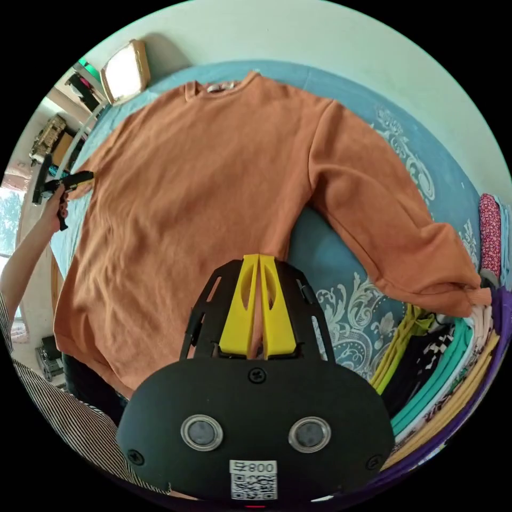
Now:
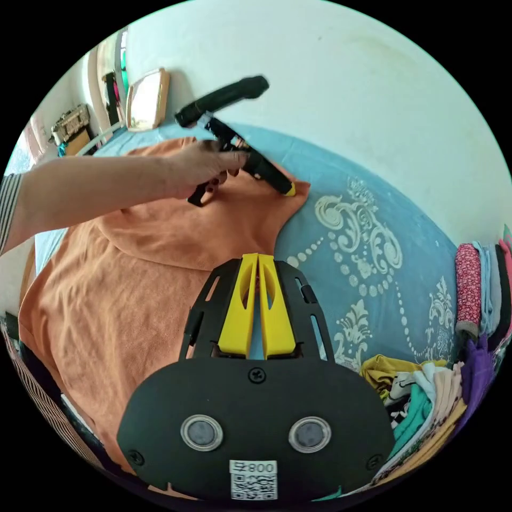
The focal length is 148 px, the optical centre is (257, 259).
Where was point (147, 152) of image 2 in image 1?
[145, 113]
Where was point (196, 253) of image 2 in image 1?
[243, 184]
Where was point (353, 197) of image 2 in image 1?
[384, 125]
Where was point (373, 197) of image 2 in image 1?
[401, 127]
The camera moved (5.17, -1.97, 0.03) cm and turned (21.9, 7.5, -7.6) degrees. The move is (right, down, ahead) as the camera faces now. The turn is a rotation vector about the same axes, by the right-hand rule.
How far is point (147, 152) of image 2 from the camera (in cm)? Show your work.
Same point in image 1: (145, 113)
Lens distortion: too large to triangulate
Depth ≈ 30.8 cm
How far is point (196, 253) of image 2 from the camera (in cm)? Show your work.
Same point in image 1: (243, 184)
Lens distortion: too large to triangulate
Depth ≈ 20.2 cm
